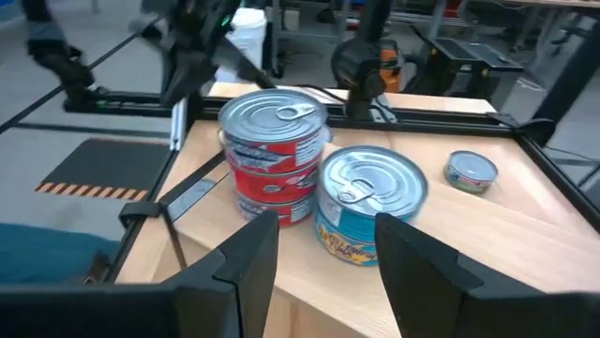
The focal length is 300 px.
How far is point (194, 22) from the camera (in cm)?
36.3
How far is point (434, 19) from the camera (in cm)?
280.1
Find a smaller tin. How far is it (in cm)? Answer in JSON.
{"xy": [472, 173], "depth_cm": 53.1}
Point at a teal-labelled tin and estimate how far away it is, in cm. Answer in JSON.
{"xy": [372, 203], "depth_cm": 22.2}
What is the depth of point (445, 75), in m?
2.006
